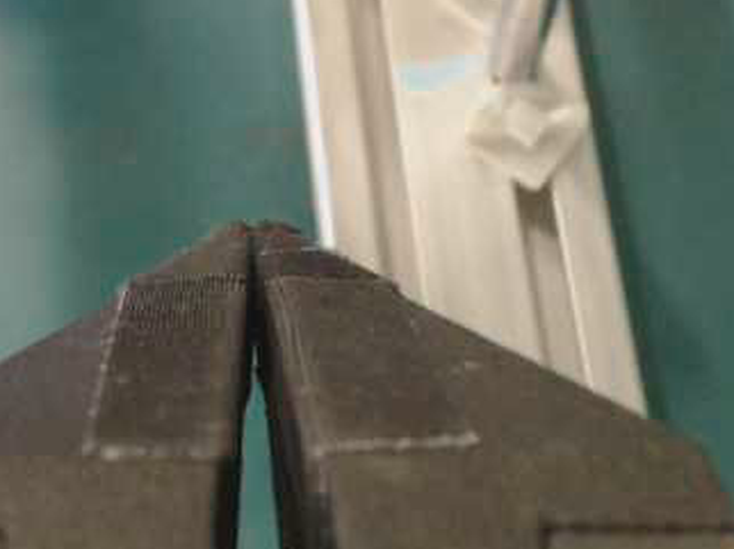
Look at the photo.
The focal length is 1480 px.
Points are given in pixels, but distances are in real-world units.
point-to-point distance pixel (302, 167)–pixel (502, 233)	55 mm
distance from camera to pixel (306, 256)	141 mm
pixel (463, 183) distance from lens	310 mm
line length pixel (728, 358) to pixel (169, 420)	240 mm
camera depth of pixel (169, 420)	102 mm
